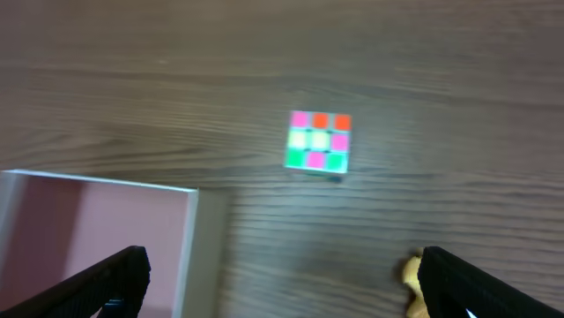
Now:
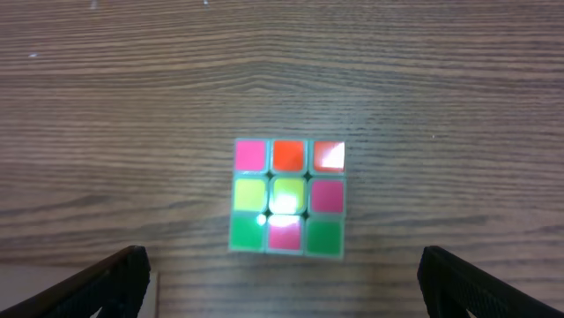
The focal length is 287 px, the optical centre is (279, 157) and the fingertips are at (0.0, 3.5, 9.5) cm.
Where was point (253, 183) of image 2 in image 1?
[300, 133]
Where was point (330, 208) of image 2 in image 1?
[340, 148]
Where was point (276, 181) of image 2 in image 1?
[313, 133]
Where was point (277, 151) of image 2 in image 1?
[314, 118]
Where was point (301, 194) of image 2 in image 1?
[326, 141]
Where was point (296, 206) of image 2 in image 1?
[323, 146]
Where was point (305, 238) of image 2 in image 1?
[326, 162]
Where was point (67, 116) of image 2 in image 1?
[181, 99]
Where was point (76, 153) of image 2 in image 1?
[184, 121]
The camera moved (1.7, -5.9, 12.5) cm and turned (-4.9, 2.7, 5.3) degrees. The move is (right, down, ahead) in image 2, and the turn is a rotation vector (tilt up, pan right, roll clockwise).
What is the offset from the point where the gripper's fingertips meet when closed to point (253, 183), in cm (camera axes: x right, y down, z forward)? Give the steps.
In image 1: (300, 133)
Lens distortion: small
Corrected for the turn = (300, 133) rotated by (4.9, -2.7, -5.3) degrees = (283, 107)
Disparity in y = 107 − 183 = -76 px
Pixels from centre = 107 − 157 = -50 px
Depth = (focal length × move down − pixels from centre × move ahead) ÷ disparity = (287 × (-5.9) − (-50) × 12.5) ÷ (-76) = (-1693.3 − (-625)) ÷ (-76) = -1068.3 ÷ (-76) = 14.1 cm
Right of the camera = (x − centre x) × depth ÷ focal length = (253 − 279) × 14.1 ÷ 287 = -1.3 cm
Down from the camera = (y − centre y) × depth ÷ focal length = (183 − 157) × 14.1 ÷ 287 = 1.3 cm
From the fingertips = (right, down, depth) − fingertips = (-1.3, 1.3, 14.1) − (0.0, 3.5, 9.5) = (-1.3, -2.2, 4.6) cm
Between the fingers? no
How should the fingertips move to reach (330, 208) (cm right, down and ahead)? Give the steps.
In image 1: (340, 148)
Lens distortion: small
Corrected for the turn = (340, 148) rotated by (4.9, -2.7, -5.3) degrees = (324, 119)
Disparity in y = 119 − 208 = -89 px
Pixels from centre = 119 − 157 = -38 px
Depth = (focal length × move down − pixels from centre × move ahead) ÷ disparity = (287 × (-5.9) − (-38) × 12.5) ÷ (-89) = (-1693.3 − (-475)) ÷ (-89) = -1218.3 ÷ (-89) = 13.7 cm
Right of the camera = (x − centre x) × depth ÷ focal length = (330 − 279) × 13.7 ÷ 287 = 2.4 cm
Down from the camera = (y − centre y) × depth ÷ focal length = (208 − 157) × 13.7 ÷ 287 = 2.4 cm
From the fingertips = (right, down, depth) − fingertips = (2.4, 2.4, 13.7) − (0.0, 3.5, 9.5) = (2.4, -1.1, 4.2) cm
Between the fingers? no
